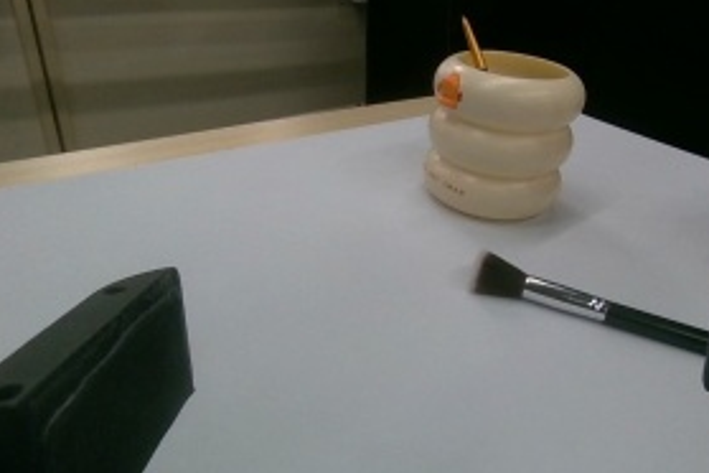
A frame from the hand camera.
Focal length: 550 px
**Question:** To bring the cup to the middle of the view, should the image content be dragged left or right?
**Answer:** left

**Question:** Suppose a robot drags the cup a little to the left. Relative to the image, is that toward the centre or away from the centre?
**Answer:** toward the centre

